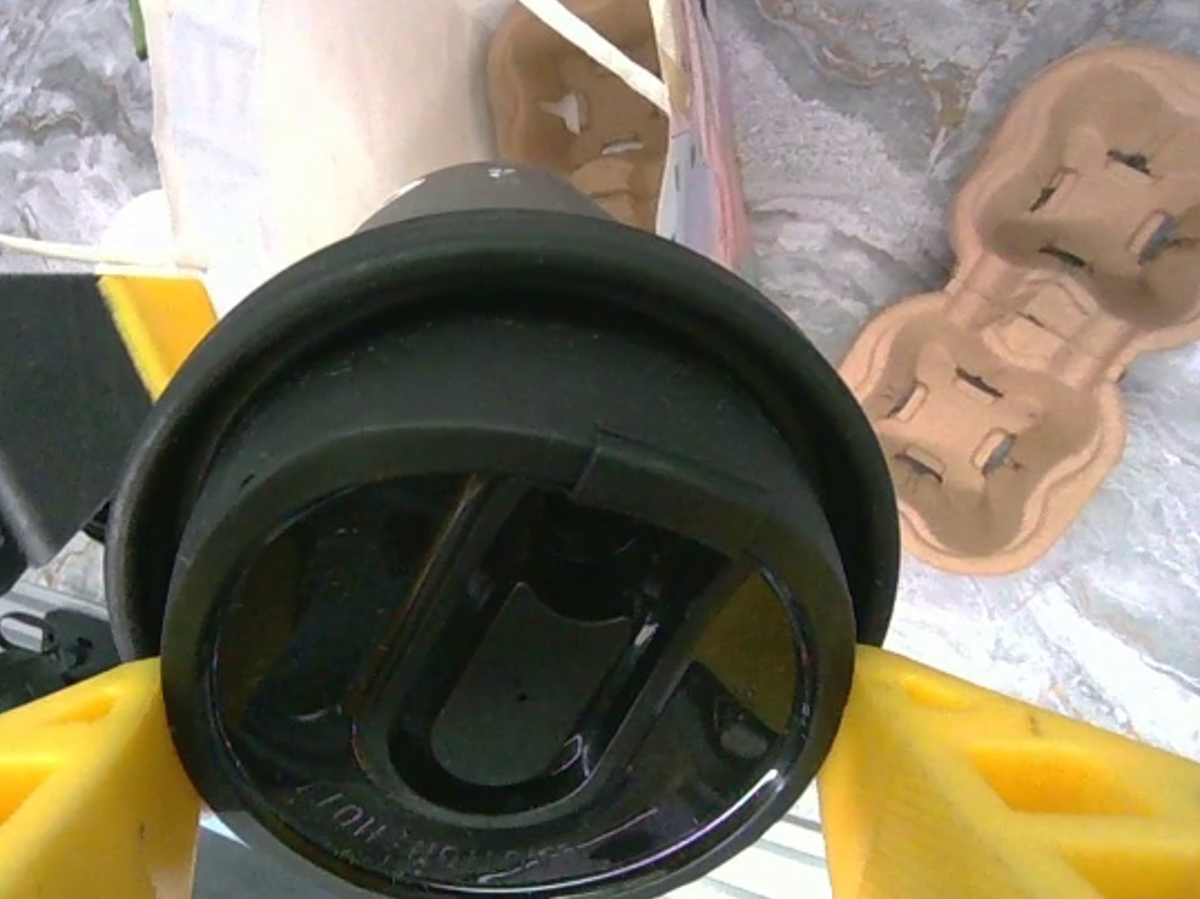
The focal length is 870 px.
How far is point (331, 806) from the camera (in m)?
0.090
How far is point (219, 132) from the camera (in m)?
0.265
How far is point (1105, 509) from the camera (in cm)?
37.6
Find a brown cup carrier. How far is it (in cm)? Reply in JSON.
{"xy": [572, 101], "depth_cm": 45.9}
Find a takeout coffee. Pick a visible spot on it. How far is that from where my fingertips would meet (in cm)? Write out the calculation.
Where the fingertips would meet: pixel (505, 707), depth: about 9.3 cm
Takeout coffee: pixel (494, 670), depth: about 8.3 cm
Forward = object depth - fingertip depth = 8.3 - 9.3 = -1.0 cm
Right of the fingertips: about -0.1 cm
Down from the fingertips: about -0.8 cm
Total distance = sqrt(forward^2 + right^2 + down^2) = sqrt((-1.0)^2 + (-0.1)^2 + (-0.8)^2) = 1.3 cm
